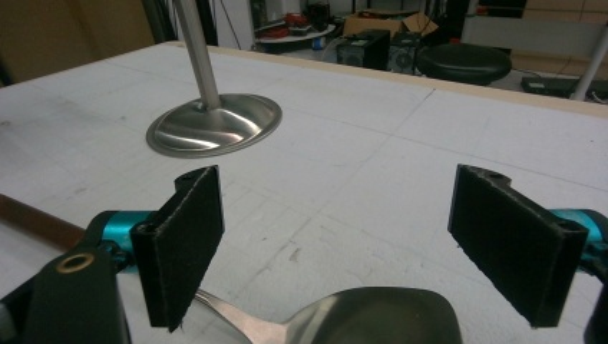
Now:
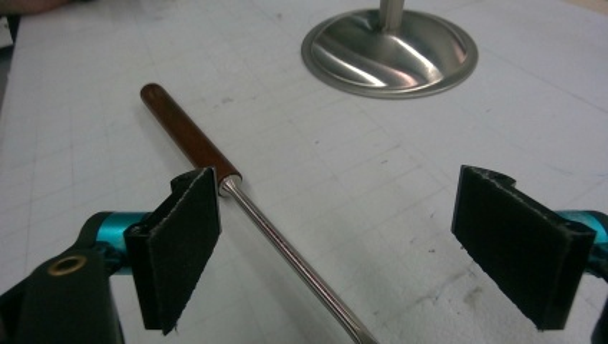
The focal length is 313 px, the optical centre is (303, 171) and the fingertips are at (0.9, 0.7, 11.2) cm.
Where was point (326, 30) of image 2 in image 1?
[166, 119]
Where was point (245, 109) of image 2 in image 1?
[100, 192]
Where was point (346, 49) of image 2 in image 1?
[184, 128]
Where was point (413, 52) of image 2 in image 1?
[237, 116]
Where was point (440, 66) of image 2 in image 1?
[258, 122]
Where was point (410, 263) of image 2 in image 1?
[250, 251]
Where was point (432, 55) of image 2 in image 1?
[250, 115]
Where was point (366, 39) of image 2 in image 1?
[199, 117]
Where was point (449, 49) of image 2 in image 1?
[261, 109]
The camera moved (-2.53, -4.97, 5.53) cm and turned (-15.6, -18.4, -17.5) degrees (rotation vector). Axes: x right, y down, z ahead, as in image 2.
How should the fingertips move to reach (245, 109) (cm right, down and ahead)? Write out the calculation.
Match in image 1: (100, 192)
Lens distortion: small
Without the rotation = (100, 192) rotated by (15.6, 18.4, 17.5) degrees = (231, 67)
Parallax in y = 67 - 109 = -42 px
Pixels from centre = 67 - 171 = -104 px
Depth = (focal length · move down - pixels from centre · move ahead) / parallax = (313 · (-4.97) - (-104) · 5.53) / (-42) = (-1555.61 - (-575.12)) / (-42) = -980.49 / (-42) = 23.3 cm
Right of the camera = (x - centre x) · depth / focal length = (245 - 303) · 23.3 / 313 = -4.3 cm
Down from the camera = (y - centre y) · depth / focal length = (109 - 171) · 23.3 / 313 = -4.6 cm
Offset = (right, down, depth) - fingertips = (-4.3, -4.6, 23.3) - (0.9, 0.7, 11.2) = (-5.2, -5.3, 12.1) cm
Is that point where the fingertips would close? no
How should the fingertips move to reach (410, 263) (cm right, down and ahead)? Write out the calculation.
Match in image 1: (250, 251)
Lens distortion: small
Without the rotation = (250, 251) rotated by (15.6, 18.4, 17.5) degrees = (342, 161)
Parallax in y = 161 - 263 = -102 px
Pixels from centre = 161 - 171 = -10 px
Depth = (focal length · move down - pixels from centre · move ahead) / parallax = (313 · (-4.97) - (-10) · 5.53) / (-102) = (-1555.61 - (-55.3)) / (-102) = -1500.31 / (-102) = 14.7 cm
Right of the camera = (x - centre x) · depth / focal length = (410 - 303) · 14.7 / 313 = 5.0 cm
Down from the camera = (y - centre y) · depth / focal length = (263 - 171) · 14.7 / 313 = 4.3 cm
Offset = (right, down, depth) - fingertips = (5.0, 4.3, 14.7) - (0.9, 0.7, 11.2) = (4.1, 3.6, 3.5) cm
Is that point where the fingertips would close? no
